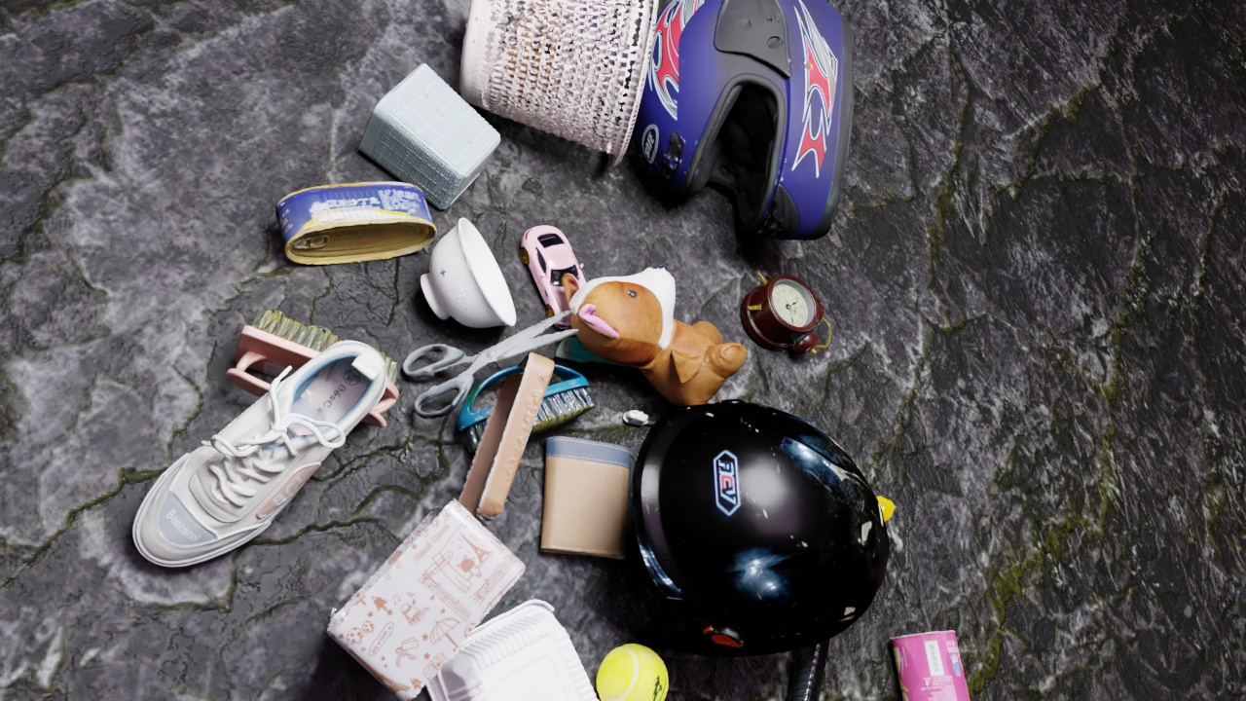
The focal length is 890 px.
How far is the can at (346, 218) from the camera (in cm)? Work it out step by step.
Edges: (279, 228), (430, 214)
True size across the line of sight: about 14.9 cm
Apparent size = sqrt((430 - 279)^2 + (228 - 214)^2) = 152 px
Distance from the camera = focal length * true size / apparent size = 890 * 14.9 / 152 = 87.2 cm
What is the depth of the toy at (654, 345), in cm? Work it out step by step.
Edges: (567, 274), (699, 405)
True size across the line of sight: about 19.4 cm
Apparent size = sqrt((699 - 567)^2 + (405 - 274)^2) = 186 px
Distance from the camera = focal length * true size / apparent size = 890 * 19.4 / 186 = 92.8 cm
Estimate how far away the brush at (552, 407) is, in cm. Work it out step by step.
Edges: (457, 420), (588, 381)
True size across the line of sight: about 13.6 cm
Apparent size = sqrt((588 - 457)^2 + (420 - 381)^2) = 137 px
Distance from the camera = focal length * true size / apparent size = 890 * 13.6 / 137 = 88.4 cm
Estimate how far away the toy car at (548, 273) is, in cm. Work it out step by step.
Edges: (529, 228), (567, 309)
True size across the line of sight: about 9.8 cm
Apparent size = sqrt((567 - 529)^2 + (309 - 228)^2) = 89 px
Distance from the camera = focal length * true size / apparent size = 890 * 9.8 / 89 = 98.0 cm
